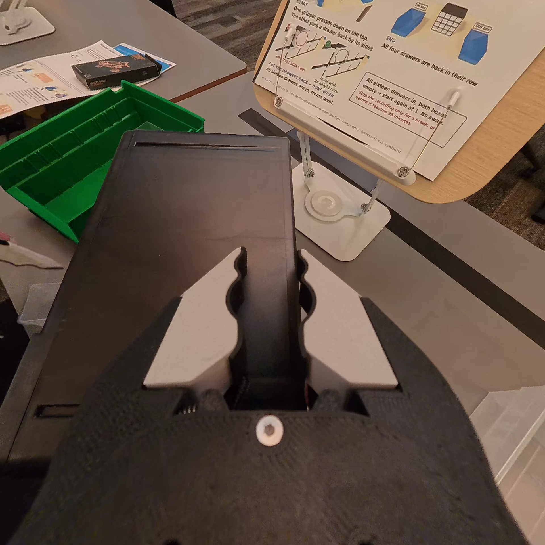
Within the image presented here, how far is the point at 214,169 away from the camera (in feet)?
0.667

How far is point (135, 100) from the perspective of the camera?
46.6 centimetres

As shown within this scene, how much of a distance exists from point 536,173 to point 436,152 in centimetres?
204.2

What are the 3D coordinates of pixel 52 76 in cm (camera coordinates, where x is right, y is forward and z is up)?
(-55.5, 57.7, 49.4)

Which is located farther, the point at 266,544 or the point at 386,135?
the point at 386,135

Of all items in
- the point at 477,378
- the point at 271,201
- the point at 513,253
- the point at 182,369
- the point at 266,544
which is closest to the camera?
the point at 266,544

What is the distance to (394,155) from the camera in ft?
0.900

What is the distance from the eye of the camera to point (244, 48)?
208.8 cm

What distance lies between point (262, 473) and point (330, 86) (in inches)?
14.97

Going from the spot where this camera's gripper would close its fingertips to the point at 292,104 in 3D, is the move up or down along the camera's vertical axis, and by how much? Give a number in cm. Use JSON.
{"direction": "up", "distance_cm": 21.4}

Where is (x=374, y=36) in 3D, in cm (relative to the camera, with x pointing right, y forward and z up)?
(11.8, 26.6, 27.4)

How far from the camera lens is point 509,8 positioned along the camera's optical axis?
215 millimetres

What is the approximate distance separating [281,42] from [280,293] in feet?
1.197

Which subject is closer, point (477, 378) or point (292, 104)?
point (292, 104)

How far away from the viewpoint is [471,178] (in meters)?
0.252

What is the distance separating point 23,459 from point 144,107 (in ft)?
1.885

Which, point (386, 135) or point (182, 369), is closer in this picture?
point (182, 369)

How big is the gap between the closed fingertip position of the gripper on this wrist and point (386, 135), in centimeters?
23.7

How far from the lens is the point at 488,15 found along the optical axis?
0.222 meters

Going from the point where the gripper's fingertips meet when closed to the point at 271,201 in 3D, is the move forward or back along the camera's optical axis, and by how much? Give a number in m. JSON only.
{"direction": "forward", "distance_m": 0.036}

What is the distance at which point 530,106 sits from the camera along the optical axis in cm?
22.2

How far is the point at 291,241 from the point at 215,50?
34.42 inches

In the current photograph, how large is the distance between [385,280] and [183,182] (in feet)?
1.158

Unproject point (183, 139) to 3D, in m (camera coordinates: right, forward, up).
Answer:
(-0.085, 0.219, 0.127)

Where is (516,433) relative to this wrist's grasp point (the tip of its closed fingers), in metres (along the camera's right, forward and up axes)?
(0.247, 0.080, -0.178)

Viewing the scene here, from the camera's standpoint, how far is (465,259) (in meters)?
0.421

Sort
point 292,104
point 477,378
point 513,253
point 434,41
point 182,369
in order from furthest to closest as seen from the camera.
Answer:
point 513,253 > point 477,378 > point 292,104 > point 434,41 > point 182,369
